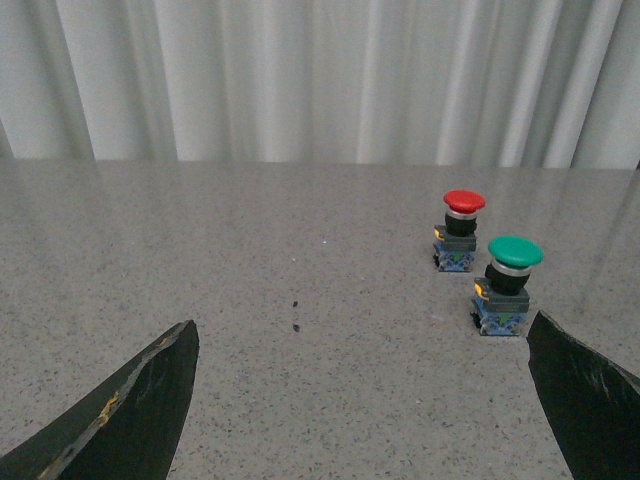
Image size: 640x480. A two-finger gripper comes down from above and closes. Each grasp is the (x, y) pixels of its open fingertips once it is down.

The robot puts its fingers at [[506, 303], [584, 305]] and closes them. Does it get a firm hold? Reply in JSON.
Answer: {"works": false, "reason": "slips"}

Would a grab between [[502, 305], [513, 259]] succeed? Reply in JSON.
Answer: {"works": true}

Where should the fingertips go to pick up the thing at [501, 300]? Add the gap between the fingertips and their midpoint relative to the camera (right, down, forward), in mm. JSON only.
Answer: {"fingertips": [[470, 279], [542, 280]], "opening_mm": 57, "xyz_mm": [148, 27, 316]}

